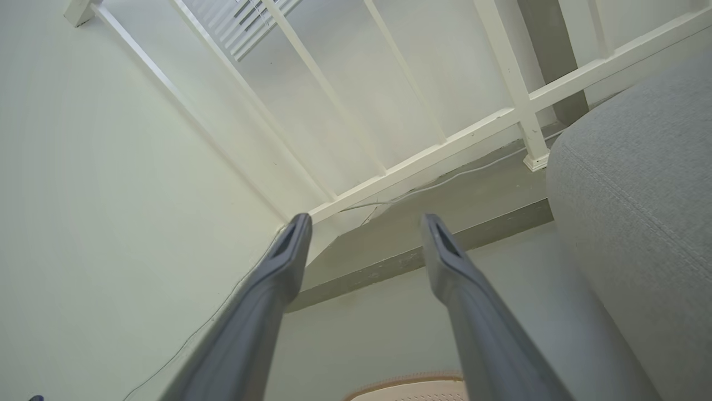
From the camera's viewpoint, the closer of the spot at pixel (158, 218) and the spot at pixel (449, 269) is the spot at pixel (449, 269).
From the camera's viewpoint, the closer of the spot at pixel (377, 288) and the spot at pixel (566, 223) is the spot at pixel (566, 223).
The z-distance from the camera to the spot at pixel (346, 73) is 91.1 cm.
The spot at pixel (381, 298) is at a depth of 80.1 cm.
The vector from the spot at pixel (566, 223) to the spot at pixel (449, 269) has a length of 41.2 cm.
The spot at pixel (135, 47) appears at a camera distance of 76.1 cm.
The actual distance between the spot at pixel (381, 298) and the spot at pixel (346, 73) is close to 73.1 cm.
